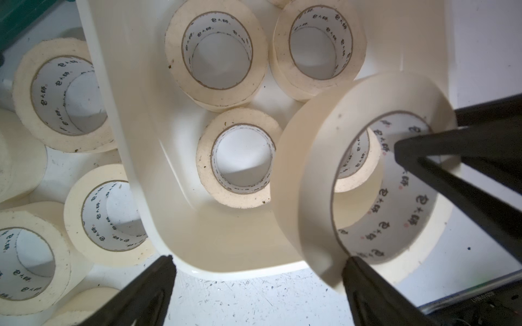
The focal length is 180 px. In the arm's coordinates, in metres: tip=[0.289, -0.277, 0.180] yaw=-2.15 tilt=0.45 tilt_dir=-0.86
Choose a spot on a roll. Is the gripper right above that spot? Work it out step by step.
Roll: pixel (44, 291)
Spot straight below the gripper: (246, 202)
Error right in the image ≈ -0.231 m
Error up in the image ≈ -0.093 m
Image right, in the arm's axes = (cos(yaw), sin(yaw)) = (cos(-2.15), sin(-2.15)) = (-0.547, -0.837)
Image up, in the arm's axes = (-sin(yaw), cos(yaw)) = (0.837, -0.547)
Move = error right × image right + error up × image up = -0.231 × (-0.547, -0.837) + (-0.093) × (0.837, -0.547) = (0.049, 0.244) m
Target = tip + move = (0.289, -0.277) + (0.049, 0.244) = (0.338, -0.033) m
Length of the move = √(0.049² + 0.244²) = 0.249 m
Lined up (within 0.02 m)? 0.249 ≥ 0.02, so no
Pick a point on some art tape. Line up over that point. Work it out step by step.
Art tape: pixel (104, 226)
Spot straight below the gripper: (246, 202)
Error right in the image ≈ -0.180 m
Error up in the image ≈ -0.032 m
Image right, in the arm's axes = (cos(yaw), sin(yaw)) = (cos(-2.15), sin(-2.15)) = (-0.547, -0.837)
Image up, in the arm's axes = (-sin(yaw), cos(yaw)) = (0.837, -0.547)
Move = error right × image right + error up × image up = -0.180 × (-0.547, -0.837) + (-0.032) × (0.837, -0.547) = (0.072, 0.168) m
Target = tip + move = (0.289, -0.277) + (0.072, 0.168) = (0.361, -0.109) m
Length of the move = √(0.072² + 0.168²) = 0.183 m
Lined up before the move (within 0.02 m)? 0.183 ≥ 0.02, so no
